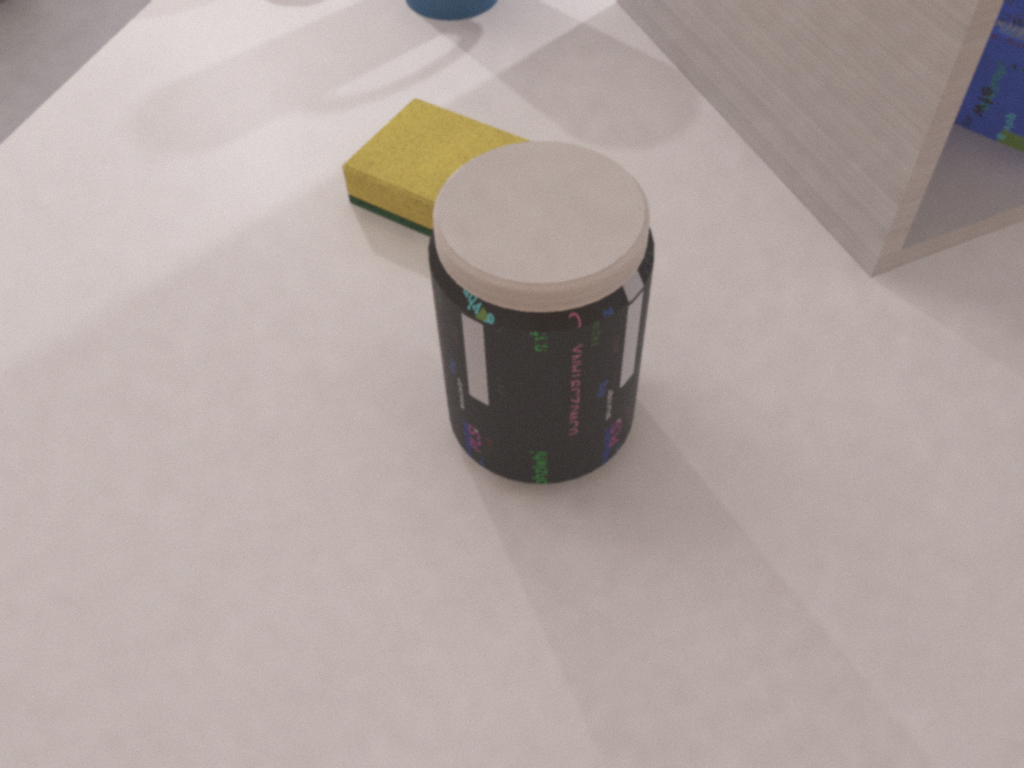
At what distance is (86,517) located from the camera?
0.441 metres

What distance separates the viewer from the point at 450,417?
45.2 cm

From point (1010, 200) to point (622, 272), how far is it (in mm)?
300

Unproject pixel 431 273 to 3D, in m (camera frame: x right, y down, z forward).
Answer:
(-0.031, -0.043, 0.377)

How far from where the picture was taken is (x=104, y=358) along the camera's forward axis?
1.633ft

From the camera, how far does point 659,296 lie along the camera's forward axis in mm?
514

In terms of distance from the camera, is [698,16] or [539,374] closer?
[539,374]

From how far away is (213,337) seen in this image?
0.505 meters

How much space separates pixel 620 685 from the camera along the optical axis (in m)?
0.388

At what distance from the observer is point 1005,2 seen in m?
0.565

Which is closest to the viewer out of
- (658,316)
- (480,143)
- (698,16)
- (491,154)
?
(491,154)

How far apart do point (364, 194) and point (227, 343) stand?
11.7 cm

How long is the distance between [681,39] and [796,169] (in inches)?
5.17

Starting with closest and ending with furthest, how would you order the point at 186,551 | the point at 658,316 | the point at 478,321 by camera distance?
the point at 478,321
the point at 186,551
the point at 658,316

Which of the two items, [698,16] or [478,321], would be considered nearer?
[478,321]

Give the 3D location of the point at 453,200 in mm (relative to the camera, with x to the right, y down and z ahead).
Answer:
(-22, -70, 369)

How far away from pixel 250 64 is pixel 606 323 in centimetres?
40.5

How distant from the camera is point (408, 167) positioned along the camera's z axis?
539mm

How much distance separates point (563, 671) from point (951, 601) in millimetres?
166

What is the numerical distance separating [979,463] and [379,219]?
33.7 centimetres

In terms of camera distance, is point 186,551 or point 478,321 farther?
point 186,551

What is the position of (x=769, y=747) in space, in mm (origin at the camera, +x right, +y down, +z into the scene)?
(99, 140, 372)

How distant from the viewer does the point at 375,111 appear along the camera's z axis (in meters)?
0.616
